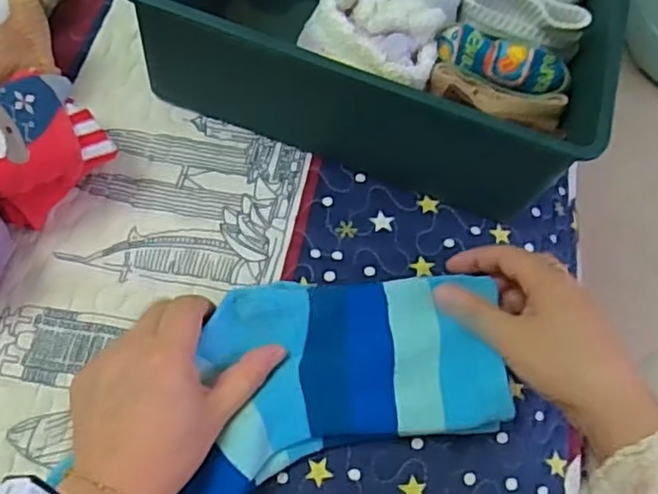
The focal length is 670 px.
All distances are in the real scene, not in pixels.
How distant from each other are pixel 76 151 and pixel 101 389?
0.149 m

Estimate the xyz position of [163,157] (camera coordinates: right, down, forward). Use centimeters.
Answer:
(-11.7, -6.4, 47.0)

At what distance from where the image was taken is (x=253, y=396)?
0.393m

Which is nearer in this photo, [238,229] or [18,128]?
[18,128]

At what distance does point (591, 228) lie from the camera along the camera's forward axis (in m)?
1.021

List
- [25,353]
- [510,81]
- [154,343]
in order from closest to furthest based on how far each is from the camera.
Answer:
[154,343]
[25,353]
[510,81]

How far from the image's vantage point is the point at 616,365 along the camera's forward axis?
1.192 ft

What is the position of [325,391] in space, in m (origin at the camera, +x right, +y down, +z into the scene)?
(-0.003, 0.084, 0.399)

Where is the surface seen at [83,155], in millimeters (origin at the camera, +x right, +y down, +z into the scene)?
(-153, -57, 410)

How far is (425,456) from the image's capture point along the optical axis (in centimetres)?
41.7

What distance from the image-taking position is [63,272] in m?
0.426

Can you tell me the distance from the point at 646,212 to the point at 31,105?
902 mm

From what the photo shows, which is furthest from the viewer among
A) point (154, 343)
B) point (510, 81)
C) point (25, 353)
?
point (510, 81)

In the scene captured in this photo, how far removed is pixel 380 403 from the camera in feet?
1.312

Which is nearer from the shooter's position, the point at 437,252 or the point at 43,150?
the point at 43,150

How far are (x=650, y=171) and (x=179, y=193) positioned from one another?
0.842 metres

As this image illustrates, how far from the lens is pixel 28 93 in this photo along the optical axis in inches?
15.96

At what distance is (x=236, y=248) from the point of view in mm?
448

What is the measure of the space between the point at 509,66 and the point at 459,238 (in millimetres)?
121

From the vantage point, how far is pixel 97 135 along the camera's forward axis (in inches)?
16.39

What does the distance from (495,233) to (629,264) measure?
0.588 meters

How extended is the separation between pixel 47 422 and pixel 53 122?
7.10 inches

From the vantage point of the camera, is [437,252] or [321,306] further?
[437,252]
